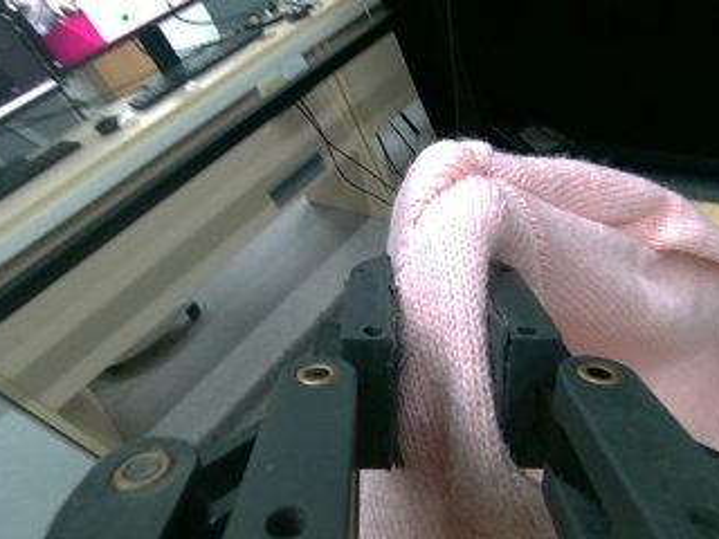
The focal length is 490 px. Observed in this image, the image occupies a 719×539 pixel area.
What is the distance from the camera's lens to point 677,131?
1.18 m

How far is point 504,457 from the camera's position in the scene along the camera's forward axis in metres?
0.08

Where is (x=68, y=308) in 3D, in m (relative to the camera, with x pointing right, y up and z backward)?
(-0.685, -0.093, -1.172)

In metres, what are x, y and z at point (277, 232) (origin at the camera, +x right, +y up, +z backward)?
(-0.342, 0.155, -2.063)

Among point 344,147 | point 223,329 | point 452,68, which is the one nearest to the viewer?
point 452,68

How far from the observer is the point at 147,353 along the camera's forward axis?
5.914 ft

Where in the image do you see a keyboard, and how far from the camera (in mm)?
[196,59], 1480 mm

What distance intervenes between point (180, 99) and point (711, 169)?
4.425 feet

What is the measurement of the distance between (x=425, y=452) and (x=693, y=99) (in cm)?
134.5

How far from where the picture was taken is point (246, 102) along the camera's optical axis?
4.304ft

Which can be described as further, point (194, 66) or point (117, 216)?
point (194, 66)

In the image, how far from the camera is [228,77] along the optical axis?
4.172 feet

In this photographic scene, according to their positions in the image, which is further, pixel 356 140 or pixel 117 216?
pixel 356 140

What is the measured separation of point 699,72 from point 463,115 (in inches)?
22.34

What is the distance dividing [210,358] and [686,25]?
61.86 inches

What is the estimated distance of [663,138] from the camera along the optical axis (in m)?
1.22

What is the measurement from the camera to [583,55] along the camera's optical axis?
1202 mm

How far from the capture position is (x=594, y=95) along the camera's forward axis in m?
1.26
